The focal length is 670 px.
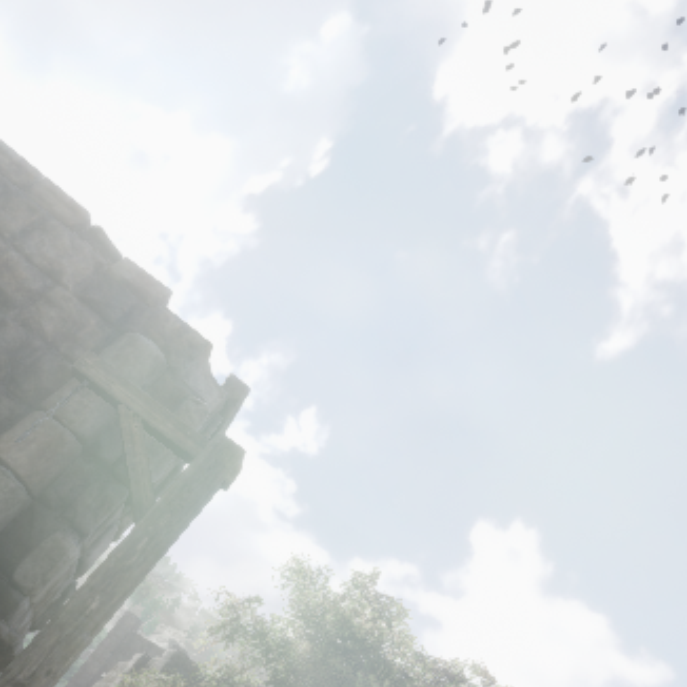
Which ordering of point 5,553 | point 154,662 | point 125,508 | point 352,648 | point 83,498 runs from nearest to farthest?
point 5,553 < point 83,498 < point 125,508 < point 352,648 < point 154,662

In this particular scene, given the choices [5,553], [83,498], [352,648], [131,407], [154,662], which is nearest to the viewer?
[131,407]

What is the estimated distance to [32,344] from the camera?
7.45 meters

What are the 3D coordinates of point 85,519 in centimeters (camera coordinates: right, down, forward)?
(-249, 171, 684)

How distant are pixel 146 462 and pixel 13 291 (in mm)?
3407

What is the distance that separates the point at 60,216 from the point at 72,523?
3.63 metres

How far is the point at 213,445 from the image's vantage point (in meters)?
5.51

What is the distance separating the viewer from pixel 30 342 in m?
7.45

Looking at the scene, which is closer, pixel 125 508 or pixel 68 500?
pixel 68 500

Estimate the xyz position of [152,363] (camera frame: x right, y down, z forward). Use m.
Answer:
(-2.05, 0.21, 7.56)

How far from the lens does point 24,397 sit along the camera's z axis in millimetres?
7177

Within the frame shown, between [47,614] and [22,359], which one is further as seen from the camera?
[47,614]

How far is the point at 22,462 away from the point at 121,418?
1742mm

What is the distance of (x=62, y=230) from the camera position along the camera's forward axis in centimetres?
818

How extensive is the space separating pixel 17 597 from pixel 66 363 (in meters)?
2.35

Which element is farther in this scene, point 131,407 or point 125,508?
point 125,508

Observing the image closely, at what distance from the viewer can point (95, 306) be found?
7893mm

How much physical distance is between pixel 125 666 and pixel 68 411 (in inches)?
1004

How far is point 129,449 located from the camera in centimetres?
537

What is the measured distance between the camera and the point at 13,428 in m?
6.77

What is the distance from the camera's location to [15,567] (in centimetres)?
643

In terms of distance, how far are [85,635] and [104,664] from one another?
56.2m

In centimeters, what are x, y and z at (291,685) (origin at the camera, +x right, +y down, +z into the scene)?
(-107, 738, 1484)
